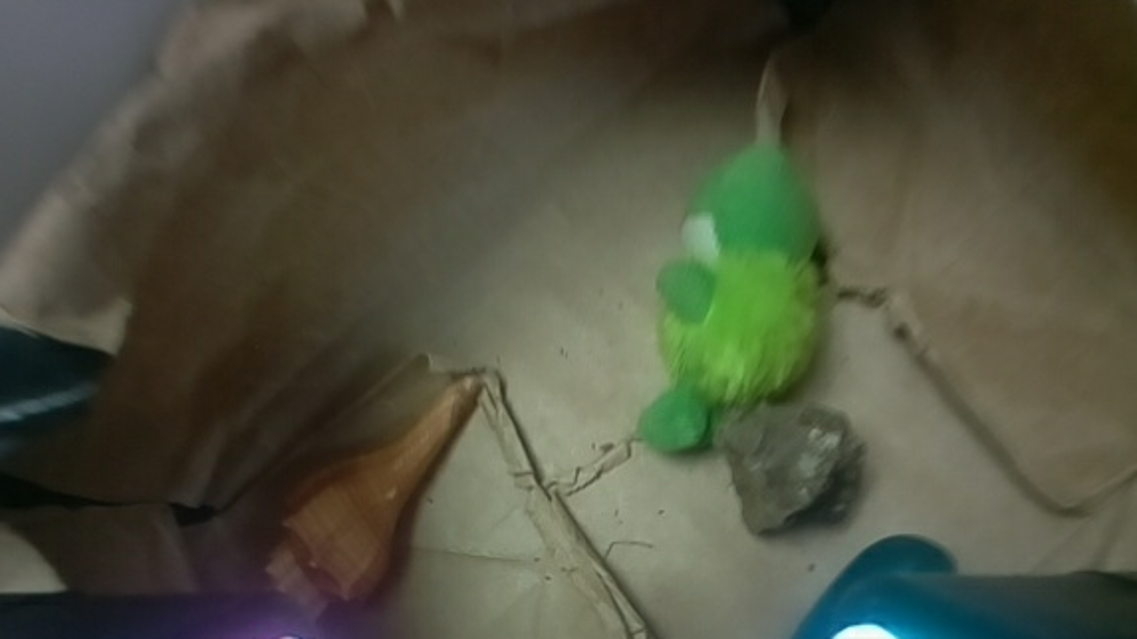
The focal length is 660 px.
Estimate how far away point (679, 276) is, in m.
0.159
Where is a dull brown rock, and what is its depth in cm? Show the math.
Position in the image: (794, 469)
Edges: (733, 480), (854, 433)
Span in the image = √((854 − 733)² + (480 − 433)²) = 130 px
Physical span ≈ 3.1 cm
Distance from the camera = focal length × physical span / span in the image = 660 × 3.1 / 130 = 15.7 cm
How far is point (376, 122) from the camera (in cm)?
17.0
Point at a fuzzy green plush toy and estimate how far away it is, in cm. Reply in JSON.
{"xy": [745, 300], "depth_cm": 15.3}
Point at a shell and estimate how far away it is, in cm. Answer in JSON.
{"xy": [368, 501], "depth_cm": 18.3}
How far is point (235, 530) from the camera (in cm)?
20.2
